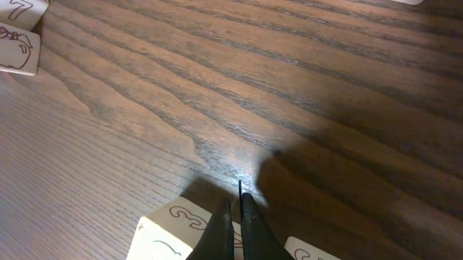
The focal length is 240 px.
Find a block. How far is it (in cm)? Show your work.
Location: (19, 42)
Edges: (15, 72), (20, 29)
Size in the image = √((20 − 15)² + (72 − 29)²) = 43 px
Physical size ≈ 2.9 cm
Depth = focal length × physical size ÷ size in the image = 240 × 2.9 ÷ 43 = 16.2 cm
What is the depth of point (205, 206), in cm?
12.4
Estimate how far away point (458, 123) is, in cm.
8.6
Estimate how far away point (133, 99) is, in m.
0.140
